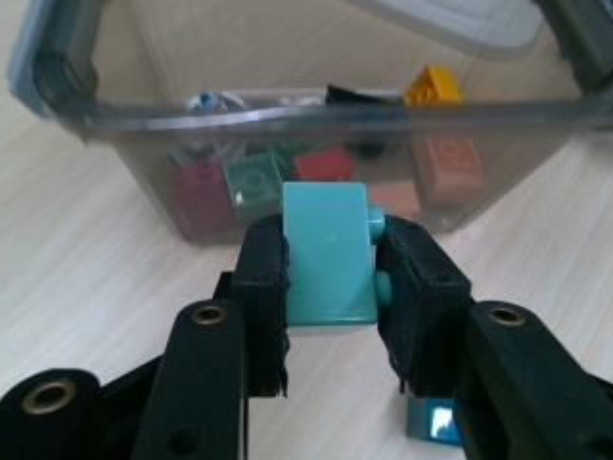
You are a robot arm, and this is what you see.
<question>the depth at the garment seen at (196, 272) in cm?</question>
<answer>not in the image</answer>
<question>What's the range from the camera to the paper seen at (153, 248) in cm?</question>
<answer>not visible</answer>
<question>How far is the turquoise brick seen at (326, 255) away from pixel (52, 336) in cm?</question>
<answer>19.7</answer>
